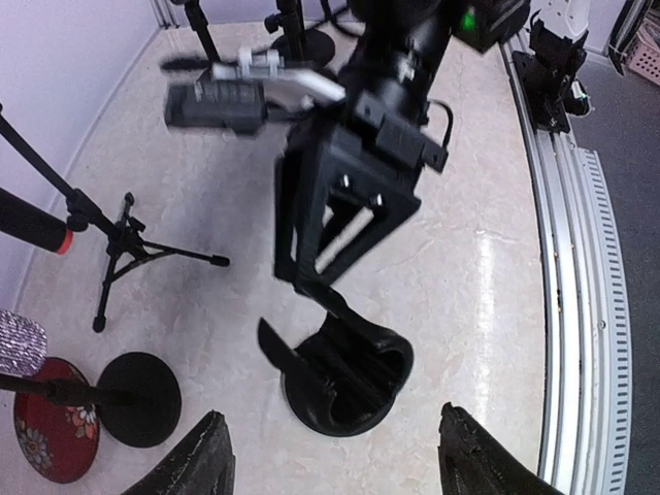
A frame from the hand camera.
Splitting the image down the middle and listing items per half, on which half's list, right or left, does the black microphone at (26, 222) appear? left
From the camera's perspective, if the gripper moves sideways to knock the black microphone aside, is the gripper side closest to the black microphone its left or right? left
